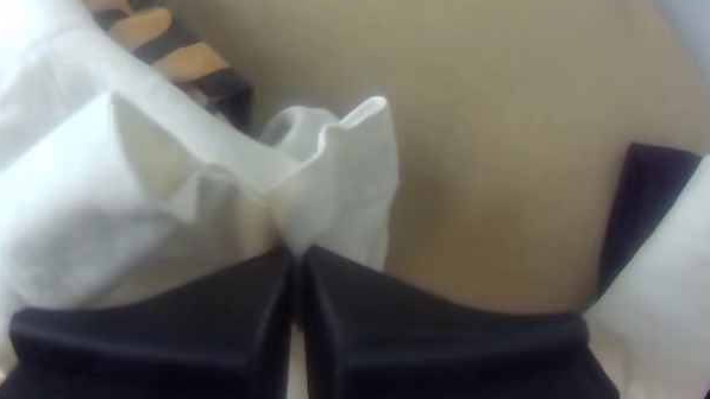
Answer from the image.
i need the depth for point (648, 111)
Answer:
approx. 8.5 inches
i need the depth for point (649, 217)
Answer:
approx. 7.5 inches
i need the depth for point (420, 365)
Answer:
approx. 1.6 inches
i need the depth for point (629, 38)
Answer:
approx. 8.4 inches
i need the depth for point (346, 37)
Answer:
approx. 7.0 inches
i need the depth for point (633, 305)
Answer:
approx. 6.8 inches
